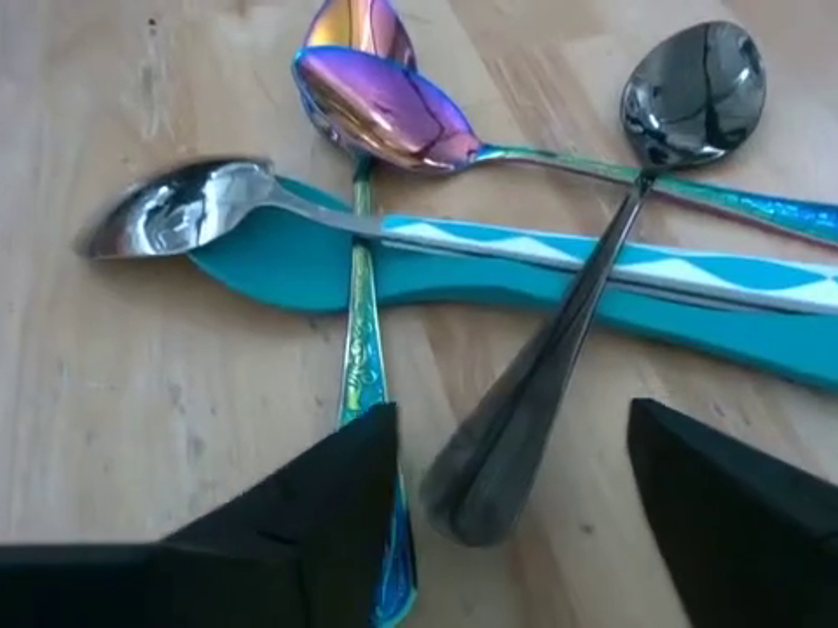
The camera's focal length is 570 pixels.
Q: If the iridescent spoon at pixel x=391, y=114 and the metal spoon at pixel x=699, y=68 traded places, would the iridescent spoon at pixel x=391, y=114 then be on the right or left of the metal spoon at pixel x=699, y=68 in the photo?
A: right
Q: If the photo were rotated 180 degrees, which side of the iridescent spoon at pixel x=391, y=114 would the metal spoon at pixel x=699, y=68 be on, left or right?
A: left
